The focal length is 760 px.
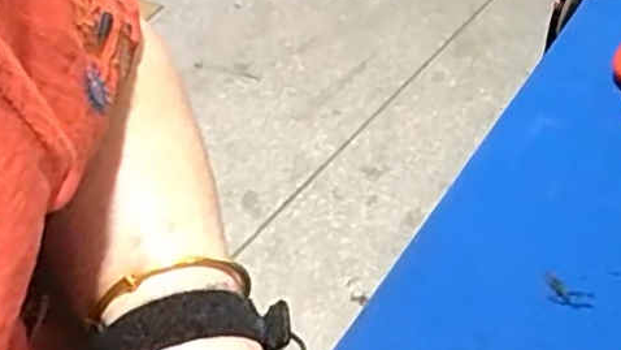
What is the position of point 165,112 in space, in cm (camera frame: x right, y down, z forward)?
(-6.7, -3.0, 37.0)

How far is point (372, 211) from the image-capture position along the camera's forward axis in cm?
138.8

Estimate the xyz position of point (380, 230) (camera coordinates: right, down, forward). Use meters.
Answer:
(0.126, 0.099, 1.364)

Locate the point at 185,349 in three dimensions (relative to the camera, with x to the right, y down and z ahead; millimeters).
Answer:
(-46, 65, 301)

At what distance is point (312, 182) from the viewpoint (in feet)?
4.78

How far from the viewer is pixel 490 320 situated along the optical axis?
1.152 feet

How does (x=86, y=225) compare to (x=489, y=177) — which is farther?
(x=489, y=177)

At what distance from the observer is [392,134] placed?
1543 millimetres

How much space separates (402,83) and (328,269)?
52.1 cm

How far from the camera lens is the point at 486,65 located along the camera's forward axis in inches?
65.23

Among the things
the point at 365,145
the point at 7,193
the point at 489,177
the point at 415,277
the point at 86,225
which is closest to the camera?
the point at 7,193

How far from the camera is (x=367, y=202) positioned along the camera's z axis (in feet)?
4.59

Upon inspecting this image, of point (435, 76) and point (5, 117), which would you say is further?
point (435, 76)

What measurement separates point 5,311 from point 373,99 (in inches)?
58.40

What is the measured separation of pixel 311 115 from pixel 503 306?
1.30 metres

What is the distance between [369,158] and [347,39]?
18.00 inches

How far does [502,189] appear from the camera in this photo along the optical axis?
15.98 inches

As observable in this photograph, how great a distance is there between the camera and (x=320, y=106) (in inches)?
66.63

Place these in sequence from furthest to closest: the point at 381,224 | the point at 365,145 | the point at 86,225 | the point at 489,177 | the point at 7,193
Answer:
the point at 365,145
the point at 381,224
the point at 489,177
the point at 86,225
the point at 7,193

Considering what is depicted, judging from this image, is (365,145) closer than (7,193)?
No

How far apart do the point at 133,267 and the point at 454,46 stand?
150.5 centimetres

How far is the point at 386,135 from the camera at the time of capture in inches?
60.66

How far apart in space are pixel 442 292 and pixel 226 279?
105 millimetres
